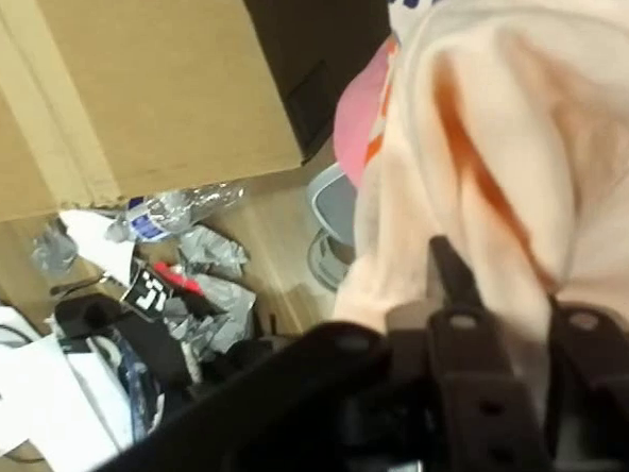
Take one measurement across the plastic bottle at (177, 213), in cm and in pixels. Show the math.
True span: about 13.2 cm
Opposite edges: (127, 223), (238, 201)
Span in pixels = sqrt((238 - 127)^2 + (223 - 201)^2) = 113 px
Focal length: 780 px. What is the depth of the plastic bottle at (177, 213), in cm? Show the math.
Distance = focal length * true span / span in pixels = 780 * 13.2 / 113 = 91.1 cm
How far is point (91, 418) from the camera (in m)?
1.15
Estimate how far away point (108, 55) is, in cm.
52.6
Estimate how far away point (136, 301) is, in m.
1.00
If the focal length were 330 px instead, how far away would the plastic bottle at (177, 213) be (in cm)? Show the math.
Distance = focal length * true span / span in pixels = 330 * 13.2 / 113 = 38.5 cm
